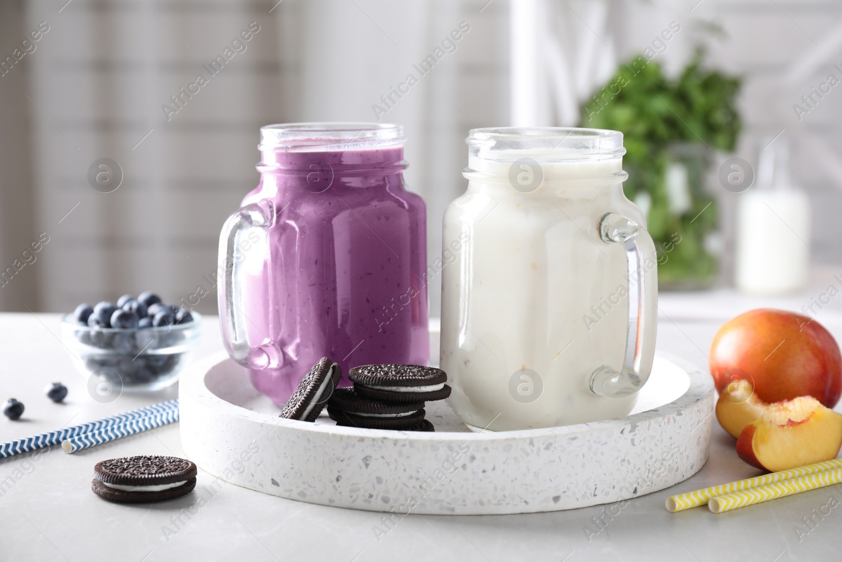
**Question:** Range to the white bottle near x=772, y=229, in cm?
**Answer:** Around 111.5 centimeters.

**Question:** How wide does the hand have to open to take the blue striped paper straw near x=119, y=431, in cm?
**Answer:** Around 0.7 centimeters.

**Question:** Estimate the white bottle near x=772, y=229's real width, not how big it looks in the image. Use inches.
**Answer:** Around 2.5 inches.

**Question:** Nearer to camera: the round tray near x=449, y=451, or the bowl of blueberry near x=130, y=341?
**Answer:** The round tray.

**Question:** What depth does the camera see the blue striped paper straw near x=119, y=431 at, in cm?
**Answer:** Around 64.3 centimeters.

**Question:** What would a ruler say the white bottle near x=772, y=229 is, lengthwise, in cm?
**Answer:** Around 13.5 centimeters.

